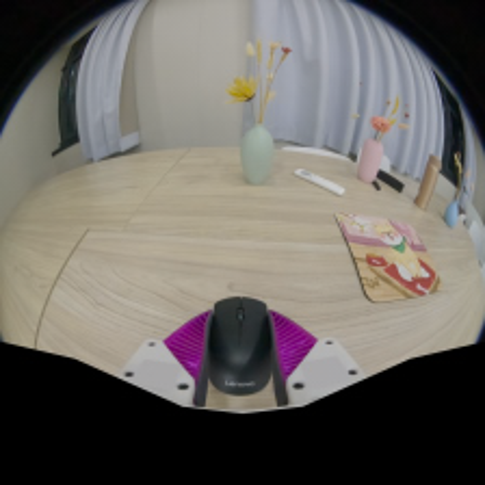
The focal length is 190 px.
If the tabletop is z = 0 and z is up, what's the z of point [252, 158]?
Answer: Roughly 69mm.
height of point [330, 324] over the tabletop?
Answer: Roughly 0mm.
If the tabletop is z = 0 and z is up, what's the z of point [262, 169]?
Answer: Roughly 43mm.
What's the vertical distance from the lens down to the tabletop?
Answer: Roughly 198mm.
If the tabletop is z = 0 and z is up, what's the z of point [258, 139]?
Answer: Roughly 110mm.
